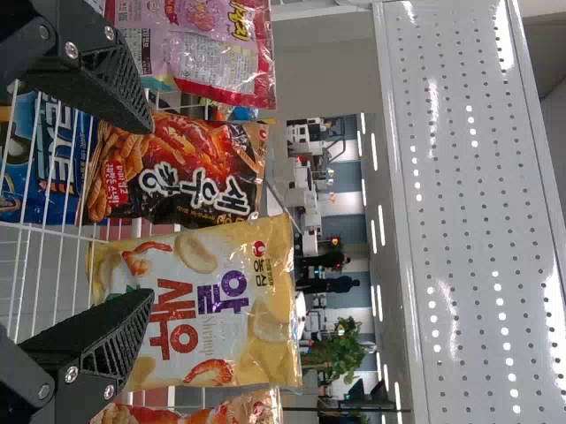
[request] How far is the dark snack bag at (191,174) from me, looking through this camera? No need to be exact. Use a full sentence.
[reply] The distance between the lens and the dark snack bag at (191,174) is 412 millimeters.
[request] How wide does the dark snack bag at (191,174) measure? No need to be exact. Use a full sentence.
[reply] Measured across, the dark snack bag at (191,174) comes to 136 millimeters.
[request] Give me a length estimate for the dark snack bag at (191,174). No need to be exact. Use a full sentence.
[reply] The physical length of the dark snack bag at (191,174) comes to roughly 201 millimeters.
